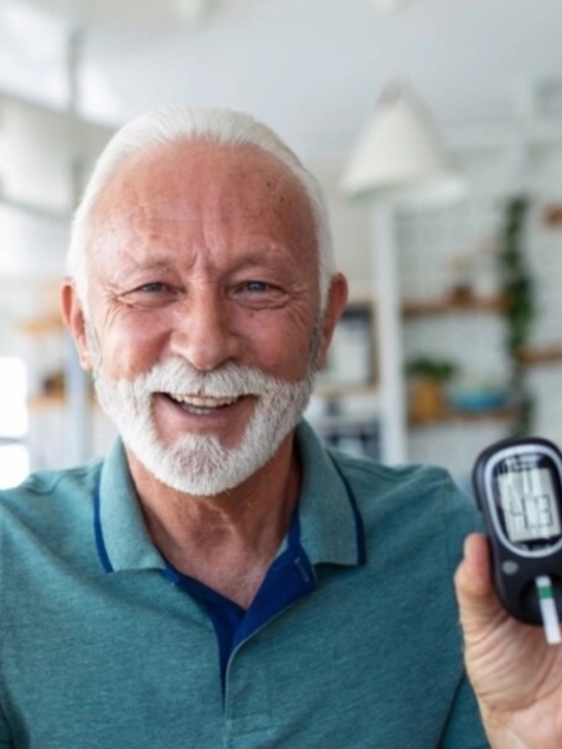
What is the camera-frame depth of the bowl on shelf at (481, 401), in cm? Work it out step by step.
Edge pixels: (448, 401), (508, 397)
Physical size across the line of sight ~ 32.9 cm
Size in the image = sqrt((508 - 448)**2 + (401 - 397)**2) = 60 px
Focal length ~ 1280 px
Depth = focal length * physical size / size in the image = 1280 * 32.9 / 60 = 701.9 cm
